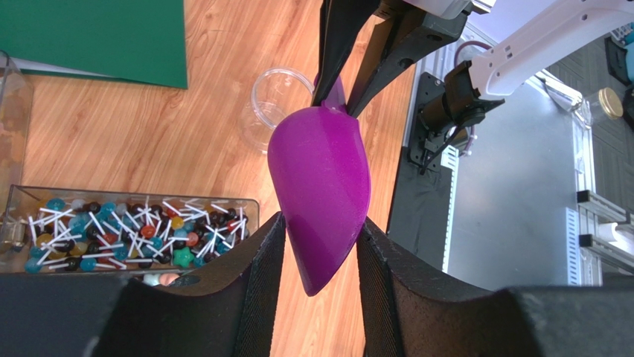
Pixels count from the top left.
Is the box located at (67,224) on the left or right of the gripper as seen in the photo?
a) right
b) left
b
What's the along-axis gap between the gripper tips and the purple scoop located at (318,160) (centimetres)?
2.0 centimetres.
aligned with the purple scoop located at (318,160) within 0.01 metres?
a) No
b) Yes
a
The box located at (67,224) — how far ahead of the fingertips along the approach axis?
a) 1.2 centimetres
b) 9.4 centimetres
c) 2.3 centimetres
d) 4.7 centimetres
b
